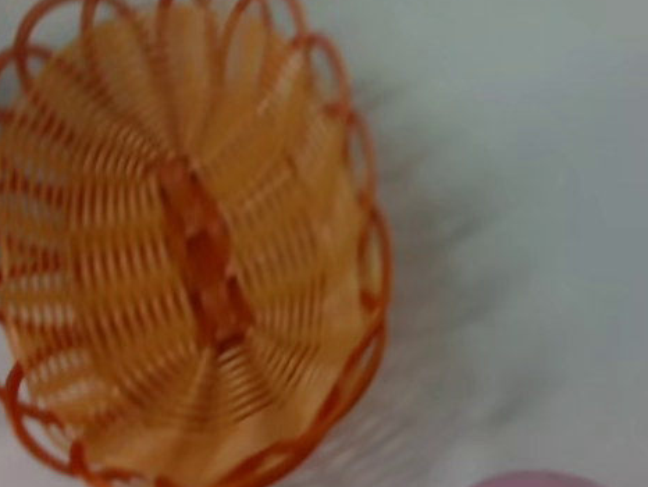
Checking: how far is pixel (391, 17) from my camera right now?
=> Approximately 309mm.
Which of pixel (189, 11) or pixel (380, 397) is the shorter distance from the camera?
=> Pixel (380, 397).
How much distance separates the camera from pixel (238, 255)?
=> Approximately 269mm.
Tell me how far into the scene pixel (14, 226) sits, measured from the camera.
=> Approximately 271mm.
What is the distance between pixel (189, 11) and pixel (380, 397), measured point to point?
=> Approximately 149mm.
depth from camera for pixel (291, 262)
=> Approximately 263mm.
